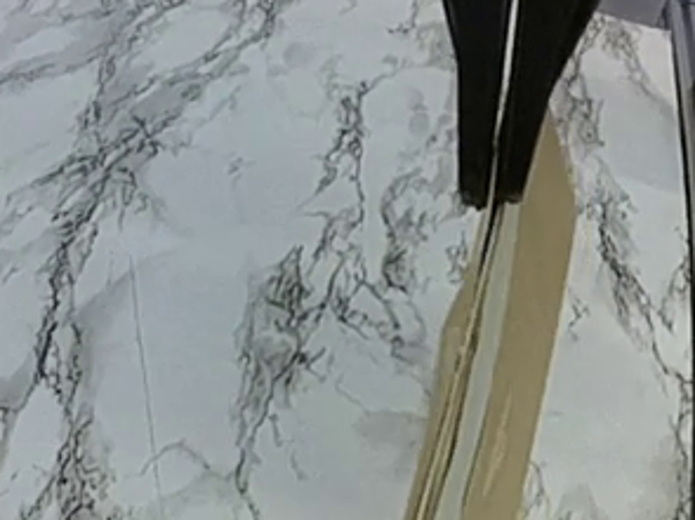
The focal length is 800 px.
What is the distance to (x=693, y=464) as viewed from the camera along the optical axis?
0.351 metres

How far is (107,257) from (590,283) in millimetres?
253

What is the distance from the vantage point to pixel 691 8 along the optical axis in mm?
612

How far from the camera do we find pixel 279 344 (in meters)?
0.372

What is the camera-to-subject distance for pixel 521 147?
16.3cm

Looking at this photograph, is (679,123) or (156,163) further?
(679,123)

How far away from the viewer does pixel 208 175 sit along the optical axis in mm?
436

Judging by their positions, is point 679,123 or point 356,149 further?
point 679,123

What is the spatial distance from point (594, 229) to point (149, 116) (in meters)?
0.268

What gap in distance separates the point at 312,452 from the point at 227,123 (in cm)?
21.4

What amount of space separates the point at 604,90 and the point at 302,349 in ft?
0.949

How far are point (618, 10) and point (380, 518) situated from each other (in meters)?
0.467

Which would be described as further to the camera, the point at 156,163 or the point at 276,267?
the point at 156,163

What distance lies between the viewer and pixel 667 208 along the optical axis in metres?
0.450

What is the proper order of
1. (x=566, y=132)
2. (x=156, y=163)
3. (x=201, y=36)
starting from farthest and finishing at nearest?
(x=201, y=36) → (x=566, y=132) → (x=156, y=163)

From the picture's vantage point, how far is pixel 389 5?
55.6 cm

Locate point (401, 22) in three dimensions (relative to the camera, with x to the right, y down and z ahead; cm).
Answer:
(3.7, -16.7, 54.2)

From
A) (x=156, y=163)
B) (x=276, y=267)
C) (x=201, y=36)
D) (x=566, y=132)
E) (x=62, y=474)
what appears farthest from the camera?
(x=201, y=36)

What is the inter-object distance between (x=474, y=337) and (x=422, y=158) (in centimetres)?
30.7

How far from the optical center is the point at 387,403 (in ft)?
1.171

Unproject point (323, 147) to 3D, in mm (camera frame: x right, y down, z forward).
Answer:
(-14, -65, 456)

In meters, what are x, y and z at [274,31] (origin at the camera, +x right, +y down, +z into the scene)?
(-0.050, -0.155, 0.525)

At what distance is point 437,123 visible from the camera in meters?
0.479
